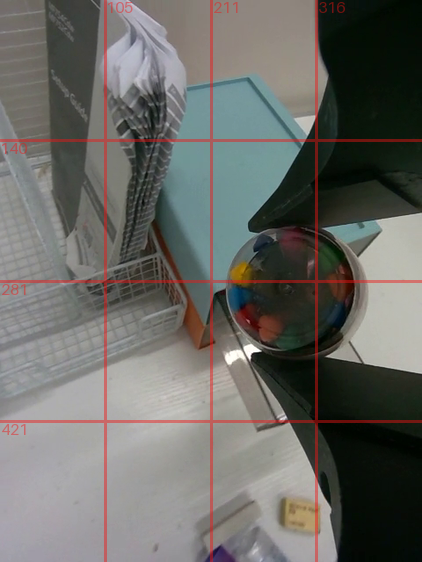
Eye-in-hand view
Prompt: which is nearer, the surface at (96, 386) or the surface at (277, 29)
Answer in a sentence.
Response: The nearer one is the surface at (96, 386).

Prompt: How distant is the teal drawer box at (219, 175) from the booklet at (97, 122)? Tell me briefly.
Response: Just about 112 mm.

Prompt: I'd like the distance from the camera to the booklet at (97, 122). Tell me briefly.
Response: Roughly 290 mm from the viewpoint.

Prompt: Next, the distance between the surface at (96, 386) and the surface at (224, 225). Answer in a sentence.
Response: They're about 209 mm apart.

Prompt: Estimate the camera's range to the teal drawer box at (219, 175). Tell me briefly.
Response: Maybe 305 mm.

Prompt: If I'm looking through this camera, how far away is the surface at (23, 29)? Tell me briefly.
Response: 349 mm or so.

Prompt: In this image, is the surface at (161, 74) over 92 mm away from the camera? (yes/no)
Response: yes

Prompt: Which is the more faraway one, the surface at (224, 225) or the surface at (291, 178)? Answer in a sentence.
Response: My answer is the surface at (224, 225).

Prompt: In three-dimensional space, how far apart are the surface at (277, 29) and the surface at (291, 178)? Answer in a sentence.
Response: My estimate is 502 mm.

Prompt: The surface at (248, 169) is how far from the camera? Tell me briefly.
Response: About 314 mm from the camera.

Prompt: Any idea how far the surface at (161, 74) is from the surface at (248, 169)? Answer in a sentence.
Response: That's roughly 127 mm.

